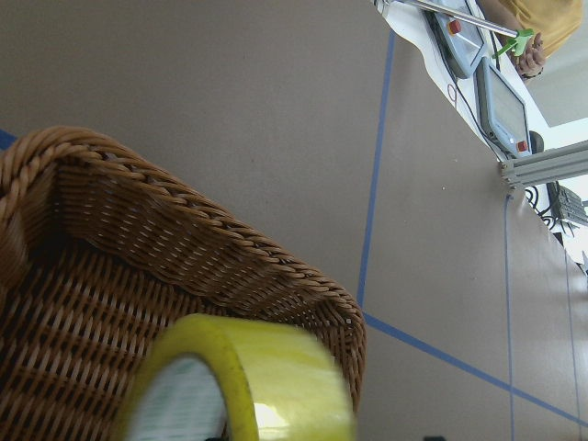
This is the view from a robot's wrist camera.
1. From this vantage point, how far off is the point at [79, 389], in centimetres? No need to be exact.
About 22 cm from the camera.
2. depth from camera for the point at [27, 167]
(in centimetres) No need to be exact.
17 cm from the camera.
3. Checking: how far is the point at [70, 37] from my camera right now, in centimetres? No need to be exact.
About 27 cm from the camera.
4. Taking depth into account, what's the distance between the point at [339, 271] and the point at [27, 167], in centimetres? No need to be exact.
Roughly 29 cm.
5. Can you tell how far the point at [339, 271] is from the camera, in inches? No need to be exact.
That's 16 in.
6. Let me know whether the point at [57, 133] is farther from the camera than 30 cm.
no
